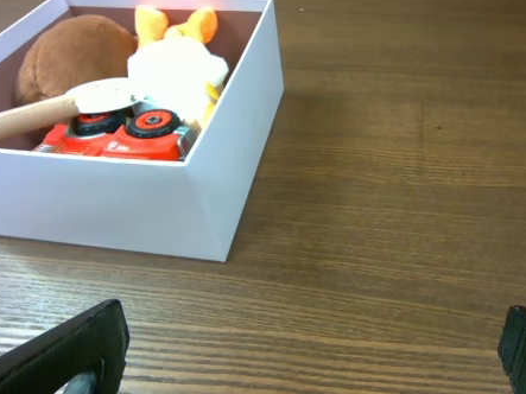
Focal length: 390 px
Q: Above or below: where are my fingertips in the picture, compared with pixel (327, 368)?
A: The fingertips appear above pixel (327, 368) in the picture.
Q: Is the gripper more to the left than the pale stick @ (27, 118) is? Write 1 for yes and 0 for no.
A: 0
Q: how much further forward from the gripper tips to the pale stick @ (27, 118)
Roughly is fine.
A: The pale stick @ (27, 118): 7 in.
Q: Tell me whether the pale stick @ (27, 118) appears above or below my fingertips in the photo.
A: The pale stick @ (27, 118) appears above the fingertips in the photo.
